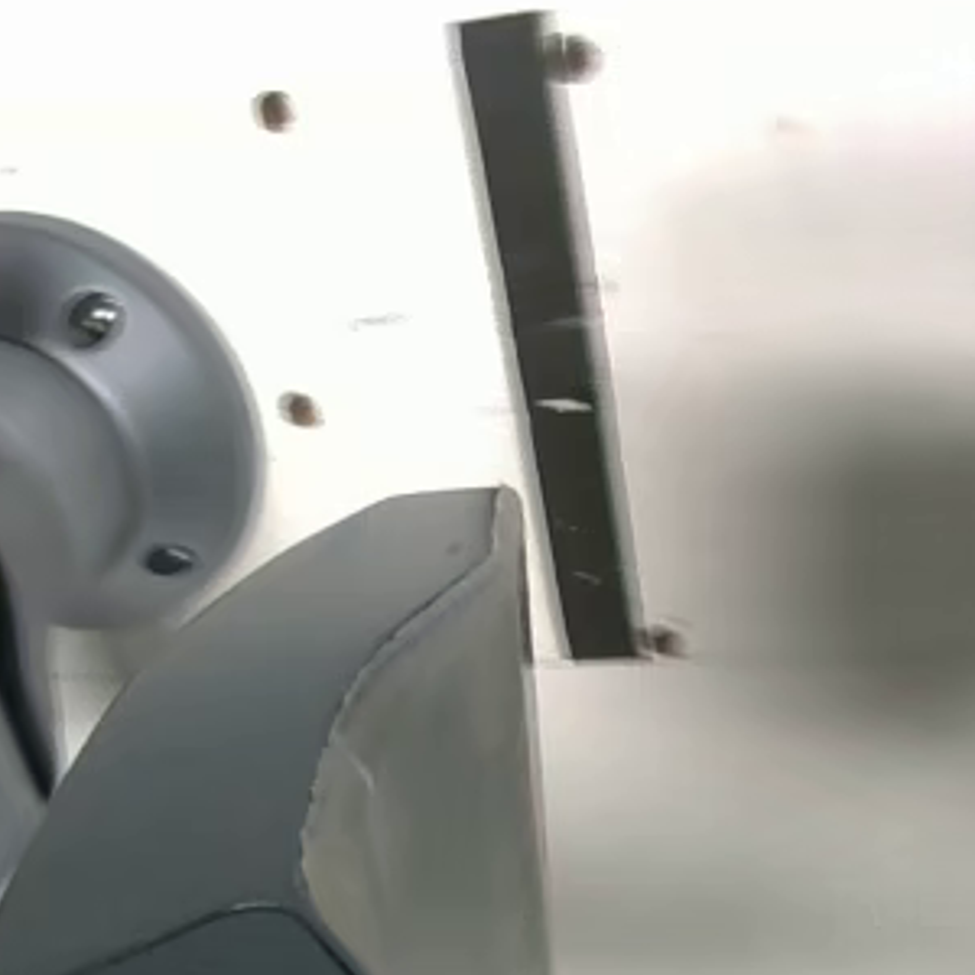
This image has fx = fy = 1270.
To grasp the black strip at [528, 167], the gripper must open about 0.8 inches.
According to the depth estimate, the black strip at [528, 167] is 10.3 inches from the camera.
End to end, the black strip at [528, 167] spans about 5.8 inches.
